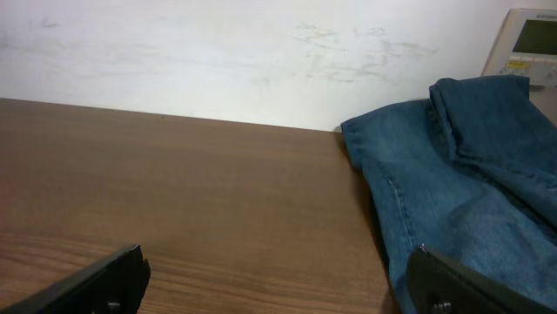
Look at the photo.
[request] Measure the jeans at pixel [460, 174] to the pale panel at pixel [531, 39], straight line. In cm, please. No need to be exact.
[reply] ~28cm.
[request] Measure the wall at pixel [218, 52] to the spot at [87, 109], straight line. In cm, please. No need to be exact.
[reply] ~34cm.
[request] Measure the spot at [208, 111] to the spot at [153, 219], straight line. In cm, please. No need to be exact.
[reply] ~33cm.
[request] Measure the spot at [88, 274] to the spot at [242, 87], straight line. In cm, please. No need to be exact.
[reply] ~56cm.
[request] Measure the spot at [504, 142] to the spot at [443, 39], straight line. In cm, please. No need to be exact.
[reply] ~21cm.
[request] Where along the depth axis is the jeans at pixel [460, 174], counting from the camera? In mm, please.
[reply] ~443mm.
